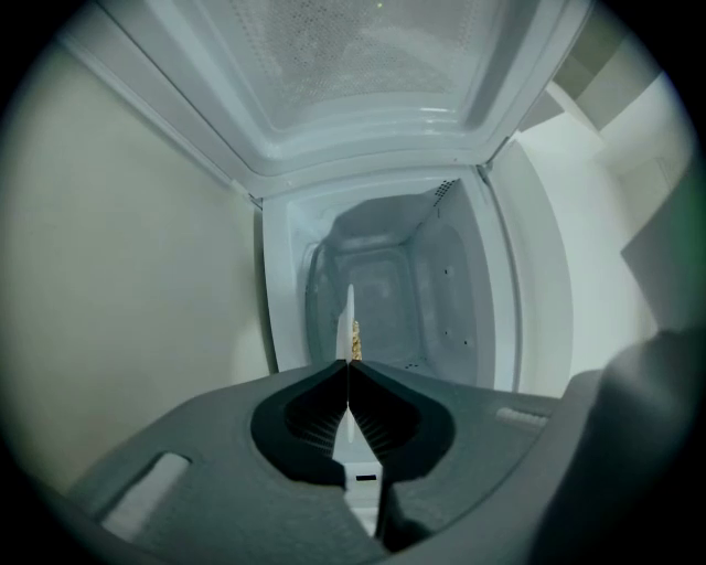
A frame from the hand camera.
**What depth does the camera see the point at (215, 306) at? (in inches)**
Looks like 4.1 in.

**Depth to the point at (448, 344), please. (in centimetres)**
Looks like 26.1 cm.

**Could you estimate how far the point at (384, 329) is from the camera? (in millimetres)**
About 395 mm.

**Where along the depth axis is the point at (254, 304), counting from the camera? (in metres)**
Looks like 0.149 m.

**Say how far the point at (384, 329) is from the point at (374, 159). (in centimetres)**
~35.7 cm

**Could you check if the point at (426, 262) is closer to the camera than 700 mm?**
yes

